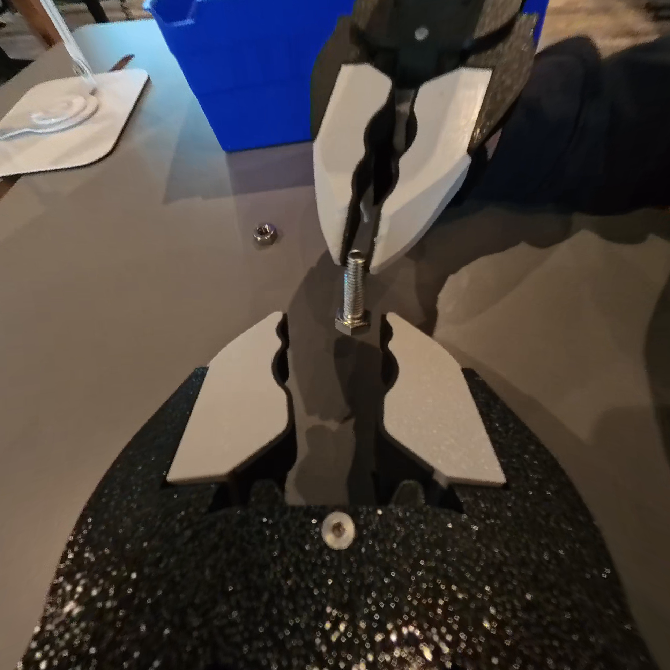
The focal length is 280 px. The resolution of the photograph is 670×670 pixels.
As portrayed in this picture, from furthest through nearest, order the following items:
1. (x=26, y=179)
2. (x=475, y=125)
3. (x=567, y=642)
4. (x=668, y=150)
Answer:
(x=26, y=179) > (x=668, y=150) > (x=475, y=125) > (x=567, y=642)

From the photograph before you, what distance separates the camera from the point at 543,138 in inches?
7.05

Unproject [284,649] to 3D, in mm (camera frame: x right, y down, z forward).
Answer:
(-7, 42, 38)

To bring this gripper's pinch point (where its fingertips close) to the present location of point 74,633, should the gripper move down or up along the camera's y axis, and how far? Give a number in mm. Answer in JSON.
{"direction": "down", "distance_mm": 53}

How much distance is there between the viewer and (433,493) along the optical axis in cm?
6.5

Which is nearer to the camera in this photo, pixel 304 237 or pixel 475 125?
pixel 475 125

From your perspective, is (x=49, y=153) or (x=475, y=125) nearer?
(x=475, y=125)

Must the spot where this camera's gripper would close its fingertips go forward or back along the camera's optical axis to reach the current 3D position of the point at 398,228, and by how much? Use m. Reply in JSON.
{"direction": "back", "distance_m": 0.034}

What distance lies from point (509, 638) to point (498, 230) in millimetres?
234

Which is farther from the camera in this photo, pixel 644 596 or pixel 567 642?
pixel 644 596

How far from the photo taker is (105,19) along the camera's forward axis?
6.807ft

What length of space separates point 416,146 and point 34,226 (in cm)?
33.7

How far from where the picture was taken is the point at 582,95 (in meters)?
0.169

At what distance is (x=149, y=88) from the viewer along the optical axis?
37.5 centimetres

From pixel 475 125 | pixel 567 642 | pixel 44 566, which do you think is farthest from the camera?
pixel 44 566

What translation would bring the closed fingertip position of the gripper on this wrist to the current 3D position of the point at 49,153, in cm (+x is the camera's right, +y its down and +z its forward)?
(-30.9, -18.7, 16.1)

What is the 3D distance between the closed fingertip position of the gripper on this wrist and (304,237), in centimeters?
10.8

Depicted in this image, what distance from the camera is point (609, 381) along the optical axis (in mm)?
154

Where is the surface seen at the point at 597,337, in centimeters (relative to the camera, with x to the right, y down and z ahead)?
(15.6, 0.1, 16.7)

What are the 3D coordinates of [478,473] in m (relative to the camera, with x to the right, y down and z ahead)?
(0.032, 0.031, 0.063)

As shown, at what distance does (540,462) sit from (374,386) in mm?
101

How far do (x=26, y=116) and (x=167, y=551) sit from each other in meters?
0.553

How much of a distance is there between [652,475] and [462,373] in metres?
0.128

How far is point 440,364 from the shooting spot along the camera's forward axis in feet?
0.311

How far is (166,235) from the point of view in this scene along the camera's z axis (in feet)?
0.777

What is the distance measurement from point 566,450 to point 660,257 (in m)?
0.160

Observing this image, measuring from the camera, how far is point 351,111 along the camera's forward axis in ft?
0.399
